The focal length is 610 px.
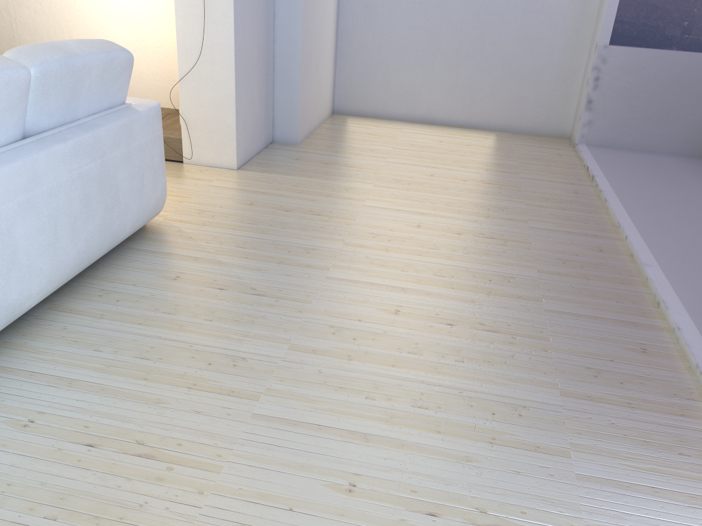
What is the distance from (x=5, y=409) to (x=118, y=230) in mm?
968

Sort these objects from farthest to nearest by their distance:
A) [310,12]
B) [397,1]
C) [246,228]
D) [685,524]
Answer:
[397,1]
[310,12]
[246,228]
[685,524]

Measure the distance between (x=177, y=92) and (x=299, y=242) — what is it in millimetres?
2146

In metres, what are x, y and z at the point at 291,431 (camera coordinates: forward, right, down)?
(1.69, -0.17, 0.47)

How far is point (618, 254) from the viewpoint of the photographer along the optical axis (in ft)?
9.70

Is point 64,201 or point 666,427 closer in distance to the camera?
point 666,427

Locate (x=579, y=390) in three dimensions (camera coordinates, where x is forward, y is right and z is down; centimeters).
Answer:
(195, 73, 41)

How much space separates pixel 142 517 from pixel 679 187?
376cm

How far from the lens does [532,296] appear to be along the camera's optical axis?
2502 mm

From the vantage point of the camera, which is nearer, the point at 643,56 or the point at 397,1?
the point at 643,56

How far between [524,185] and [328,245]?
1.63m

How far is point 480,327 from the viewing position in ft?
7.42

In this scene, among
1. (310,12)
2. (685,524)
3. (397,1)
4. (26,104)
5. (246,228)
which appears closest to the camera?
(685,524)

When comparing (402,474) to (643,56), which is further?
(643,56)

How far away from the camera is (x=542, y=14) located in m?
4.76

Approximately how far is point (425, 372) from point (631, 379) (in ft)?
2.27

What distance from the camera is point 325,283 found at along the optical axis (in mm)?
2488

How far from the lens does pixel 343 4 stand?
16.4 ft

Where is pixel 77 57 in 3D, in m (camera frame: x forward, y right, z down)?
(2.20, -0.99, -0.74)

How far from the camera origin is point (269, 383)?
1.88 meters

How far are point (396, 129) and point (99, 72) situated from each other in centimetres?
297

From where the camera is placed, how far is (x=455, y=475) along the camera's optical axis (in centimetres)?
158

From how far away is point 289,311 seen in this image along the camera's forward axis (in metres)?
2.27
